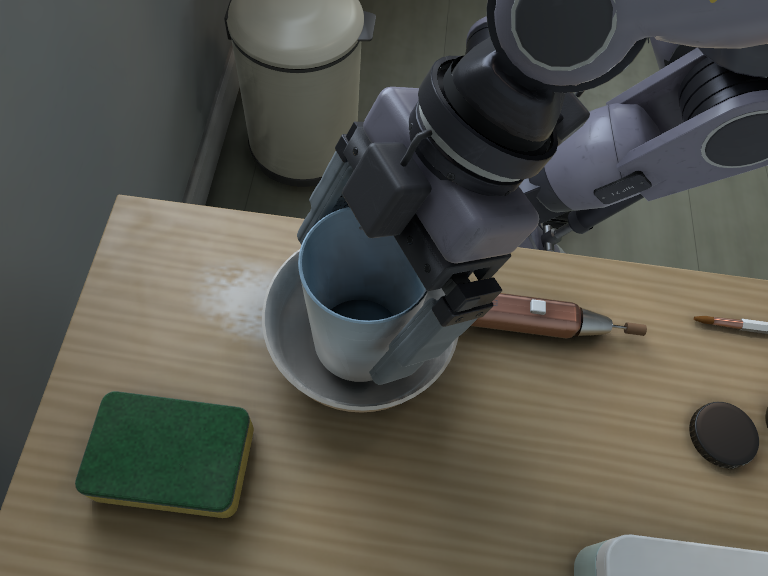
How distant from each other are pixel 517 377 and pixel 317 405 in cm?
14.6

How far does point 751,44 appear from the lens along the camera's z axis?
0.770 feet

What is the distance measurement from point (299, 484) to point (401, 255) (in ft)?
0.542

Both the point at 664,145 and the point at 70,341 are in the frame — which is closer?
the point at 70,341

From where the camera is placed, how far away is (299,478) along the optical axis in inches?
16.99

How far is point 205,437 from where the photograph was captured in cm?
40.8

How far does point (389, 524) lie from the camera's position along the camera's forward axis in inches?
16.62

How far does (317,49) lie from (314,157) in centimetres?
27.4

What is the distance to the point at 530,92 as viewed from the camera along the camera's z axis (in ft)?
0.868

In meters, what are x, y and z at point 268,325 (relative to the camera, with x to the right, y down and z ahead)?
(-0.076, 0.025, 0.427)

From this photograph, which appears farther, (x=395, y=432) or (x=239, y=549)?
(x=395, y=432)

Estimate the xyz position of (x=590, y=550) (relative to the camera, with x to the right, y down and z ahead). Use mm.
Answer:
(126, 160, 398)

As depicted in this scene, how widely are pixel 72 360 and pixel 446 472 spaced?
27.2 centimetres

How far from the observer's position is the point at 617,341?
494mm

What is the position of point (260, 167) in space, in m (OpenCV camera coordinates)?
(-0.275, -0.268, 1.449)

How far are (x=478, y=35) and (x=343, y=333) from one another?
87.8cm

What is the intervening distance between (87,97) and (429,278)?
2.346ft

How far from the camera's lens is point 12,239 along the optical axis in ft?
2.367

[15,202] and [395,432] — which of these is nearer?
[395,432]

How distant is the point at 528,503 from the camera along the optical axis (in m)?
0.434

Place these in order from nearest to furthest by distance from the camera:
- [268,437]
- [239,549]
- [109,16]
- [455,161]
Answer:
[455,161] → [239,549] → [268,437] → [109,16]

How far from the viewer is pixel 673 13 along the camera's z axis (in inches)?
8.86

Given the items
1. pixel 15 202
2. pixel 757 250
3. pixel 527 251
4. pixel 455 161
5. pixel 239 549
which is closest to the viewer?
pixel 455 161
